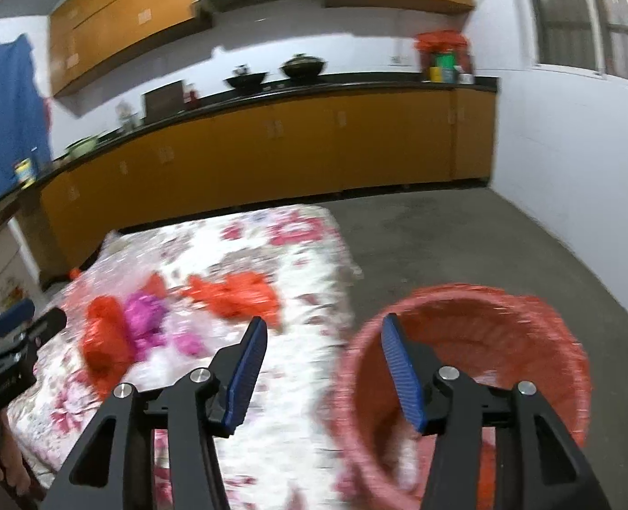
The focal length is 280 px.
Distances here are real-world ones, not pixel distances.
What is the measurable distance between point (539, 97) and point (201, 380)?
1.890 meters

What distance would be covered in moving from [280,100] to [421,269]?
1.240 m

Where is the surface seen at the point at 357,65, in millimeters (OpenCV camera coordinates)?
(325, -1492, 1782)

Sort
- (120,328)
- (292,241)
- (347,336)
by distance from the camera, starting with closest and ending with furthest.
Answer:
(120,328)
(347,336)
(292,241)

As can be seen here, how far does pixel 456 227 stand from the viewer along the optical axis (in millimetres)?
1395

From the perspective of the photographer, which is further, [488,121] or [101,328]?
[488,121]

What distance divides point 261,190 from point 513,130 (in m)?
1.770

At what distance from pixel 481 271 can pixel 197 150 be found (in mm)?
1770

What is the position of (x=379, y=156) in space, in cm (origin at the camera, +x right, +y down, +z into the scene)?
(41.8, -64.1, 167.5)

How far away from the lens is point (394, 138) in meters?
1.607

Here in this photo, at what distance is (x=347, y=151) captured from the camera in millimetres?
1654

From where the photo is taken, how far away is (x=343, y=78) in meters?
1.829

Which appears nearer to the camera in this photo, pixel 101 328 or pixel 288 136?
pixel 101 328

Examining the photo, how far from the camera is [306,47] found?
169.2cm

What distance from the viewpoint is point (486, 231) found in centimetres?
131.9

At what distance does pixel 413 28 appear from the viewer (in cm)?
157.4

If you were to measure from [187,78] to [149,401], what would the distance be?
2.467 m

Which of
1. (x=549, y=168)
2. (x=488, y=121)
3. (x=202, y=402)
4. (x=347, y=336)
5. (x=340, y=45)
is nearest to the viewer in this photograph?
(x=202, y=402)

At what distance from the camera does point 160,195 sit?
1.742m

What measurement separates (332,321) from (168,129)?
1.776m

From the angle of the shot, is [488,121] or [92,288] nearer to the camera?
[92,288]

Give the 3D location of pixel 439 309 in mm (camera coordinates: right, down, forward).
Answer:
(157, 70, 316)

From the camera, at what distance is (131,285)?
29.8cm
